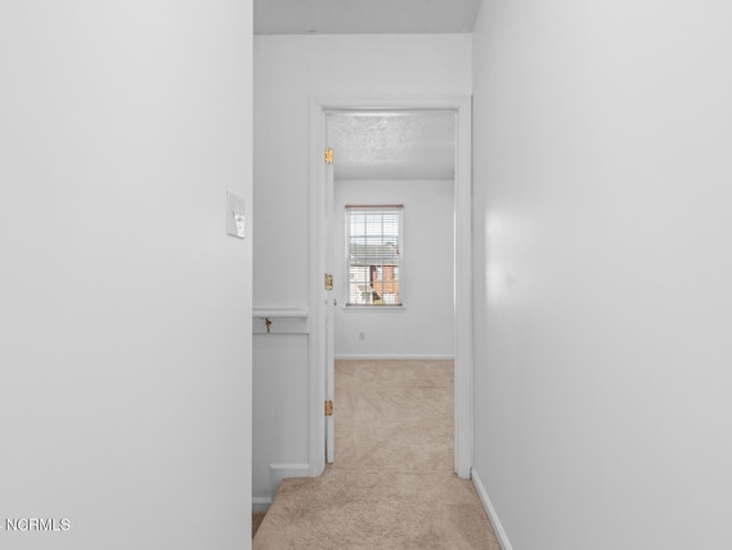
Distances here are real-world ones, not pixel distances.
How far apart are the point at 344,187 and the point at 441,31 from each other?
4.29 metres

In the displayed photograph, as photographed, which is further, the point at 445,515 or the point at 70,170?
the point at 445,515

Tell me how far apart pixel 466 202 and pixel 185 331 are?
199 centimetres

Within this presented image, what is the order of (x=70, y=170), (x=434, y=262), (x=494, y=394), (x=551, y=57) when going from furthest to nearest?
(x=434, y=262)
(x=494, y=394)
(x=551, y=57)
(x=70, y=170)

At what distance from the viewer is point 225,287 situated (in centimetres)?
134

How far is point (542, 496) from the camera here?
5.03ft

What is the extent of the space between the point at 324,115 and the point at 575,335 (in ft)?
6.75

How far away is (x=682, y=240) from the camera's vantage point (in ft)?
2.70

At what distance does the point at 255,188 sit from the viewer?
279cm

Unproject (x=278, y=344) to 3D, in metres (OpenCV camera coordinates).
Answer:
(-0.49, 0.39, 2.78)

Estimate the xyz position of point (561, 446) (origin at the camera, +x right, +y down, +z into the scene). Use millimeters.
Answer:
(539, 472, 1375)

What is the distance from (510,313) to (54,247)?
1.63m

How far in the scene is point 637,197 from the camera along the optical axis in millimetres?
964

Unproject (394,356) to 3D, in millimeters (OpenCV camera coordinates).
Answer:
(395, 1134, 6973)

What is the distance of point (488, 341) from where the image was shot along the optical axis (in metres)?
2.38

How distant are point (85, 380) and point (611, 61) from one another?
1.18m

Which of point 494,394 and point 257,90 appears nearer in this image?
point 494,394

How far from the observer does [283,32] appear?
2.78 meters

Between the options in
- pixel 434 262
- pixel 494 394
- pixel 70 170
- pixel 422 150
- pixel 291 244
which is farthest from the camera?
pixel 434 262

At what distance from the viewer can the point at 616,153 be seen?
1045 millimetres

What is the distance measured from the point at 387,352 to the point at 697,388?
20.6 ft

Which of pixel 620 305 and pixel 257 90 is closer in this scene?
pixel 620 305

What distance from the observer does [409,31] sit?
2768 mm
